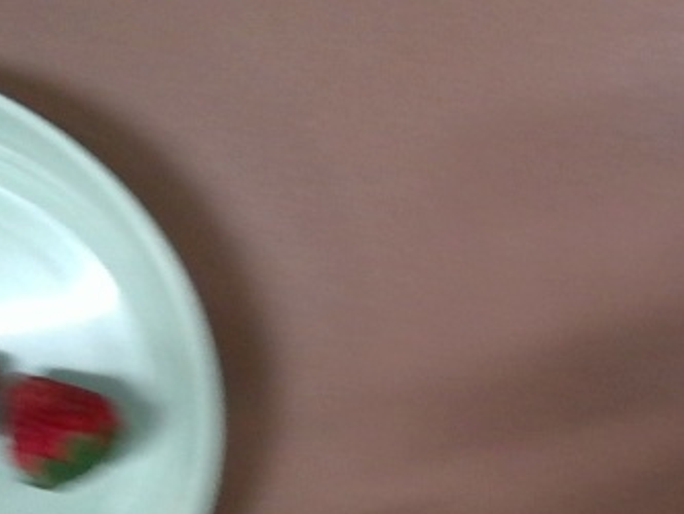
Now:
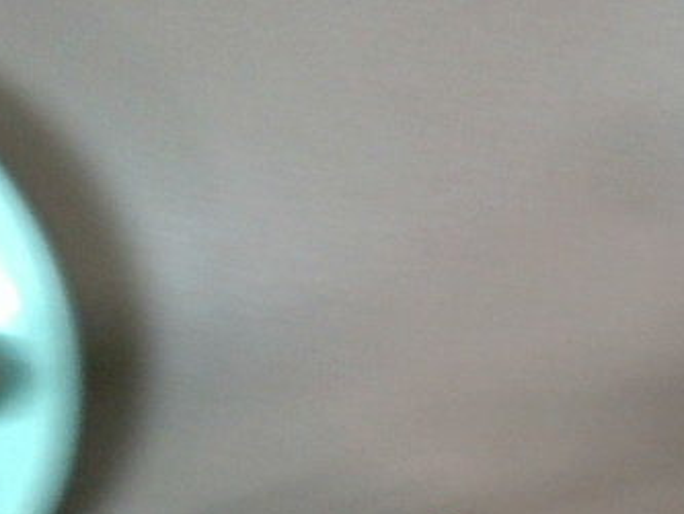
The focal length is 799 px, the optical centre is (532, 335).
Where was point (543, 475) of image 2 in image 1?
[681, 485]
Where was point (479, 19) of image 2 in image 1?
[619, 60]
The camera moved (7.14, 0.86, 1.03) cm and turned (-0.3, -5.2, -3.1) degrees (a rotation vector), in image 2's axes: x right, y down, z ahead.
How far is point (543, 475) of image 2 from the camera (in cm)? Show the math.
In image 1: (681, 485)
Lens distortion: small
With the camera's turn undone = (681, 485) rotated by (0.3, 5.2, 3.1) degrees = (749, 494)
Disparity in x = 749 - 543 = 206 px
Pixels from centre = 749 - 532 = 217 px
Depth = (focal length · move right - pixels from centre · move ahead) / disparity = (799 · 7.14 - 217 · 1.03) / 206 = (5704.86 - 223.51) / 206 = 5481.35 / 206 = 26.6 cm
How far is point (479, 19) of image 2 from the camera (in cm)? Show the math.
In image 1: (619, 60)
Lens distortion: small
With the camera's turn undone = (619, 60) rotated by (0.3, 5.2, 3.1) degrees = (709, 58)
Disparity in x = 709 - 479 = 230 px
Pixels from centre = 709 - 532 = 177 px
Depth = (focal length · move right - pixels from centre · move ahead) / disparity = (799 · 7.14 - 177 · 1.03) / 230 = (5704.86 - 182.31) / 230 = 5522.55 / 230 = 24.0 cm
